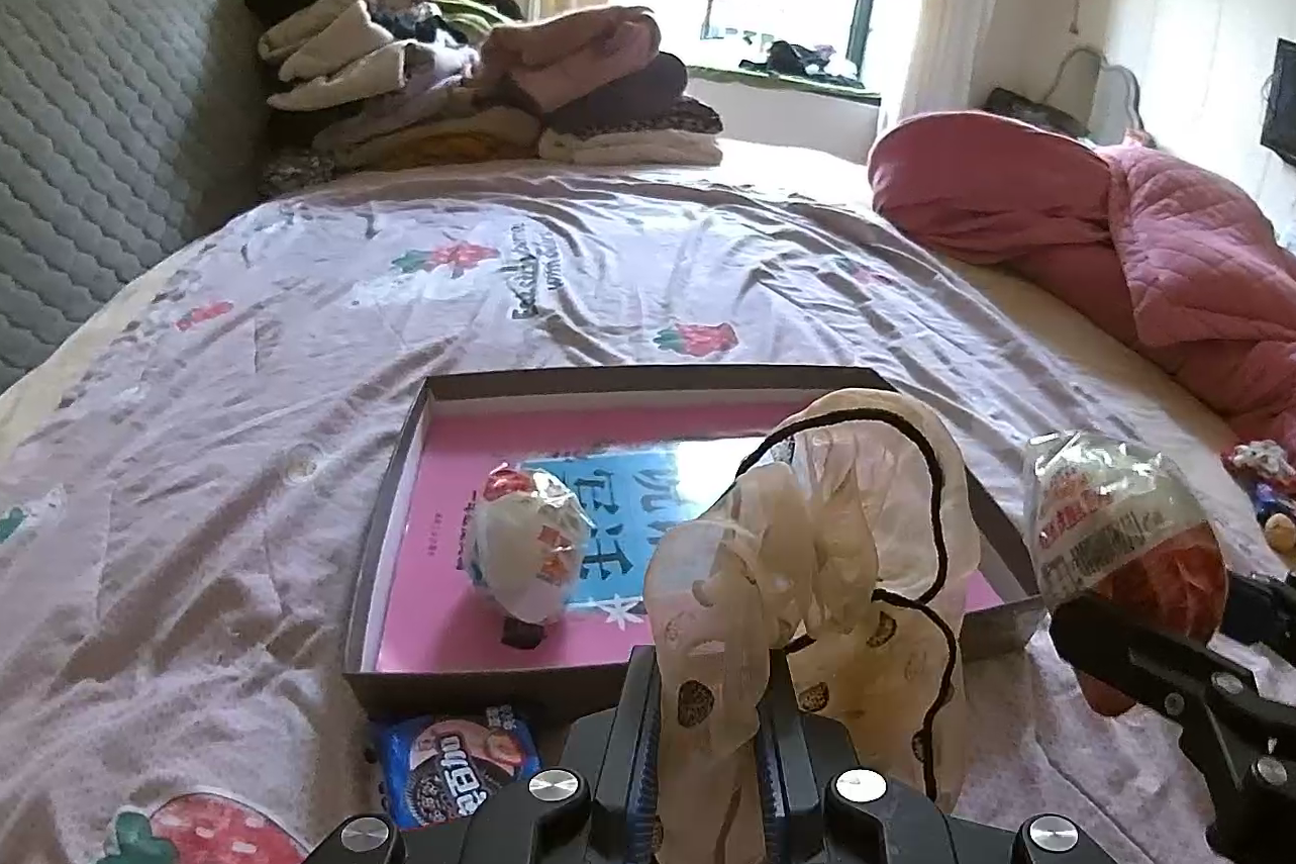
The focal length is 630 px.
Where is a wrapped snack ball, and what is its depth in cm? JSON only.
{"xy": [527, 543], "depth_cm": 23.2}
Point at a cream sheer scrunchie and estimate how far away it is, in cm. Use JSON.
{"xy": [825, 578], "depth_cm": 11.4}
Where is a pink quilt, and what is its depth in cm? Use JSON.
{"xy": [1208, 307], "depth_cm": 54.4}
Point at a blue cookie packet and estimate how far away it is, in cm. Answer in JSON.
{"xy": [456, 762], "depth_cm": 18.0}
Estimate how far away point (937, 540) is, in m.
0.119
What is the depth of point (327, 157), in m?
0.956
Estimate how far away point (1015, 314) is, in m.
0.675
